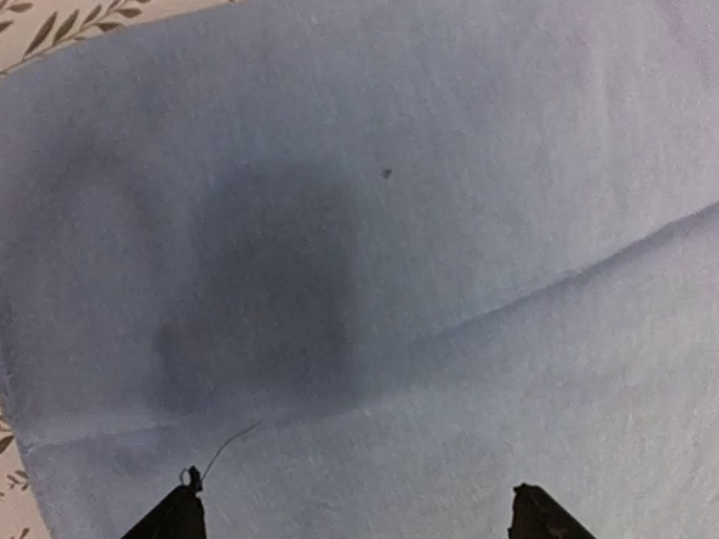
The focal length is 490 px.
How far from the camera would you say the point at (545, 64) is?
12.4 cm
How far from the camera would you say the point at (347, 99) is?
11.8 cm
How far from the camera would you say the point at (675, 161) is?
13.2 cm
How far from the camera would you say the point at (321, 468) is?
12.6 cm
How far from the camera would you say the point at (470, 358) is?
12.8 cm
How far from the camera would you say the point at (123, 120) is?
11.2 cm
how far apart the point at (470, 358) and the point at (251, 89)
9.1 cm
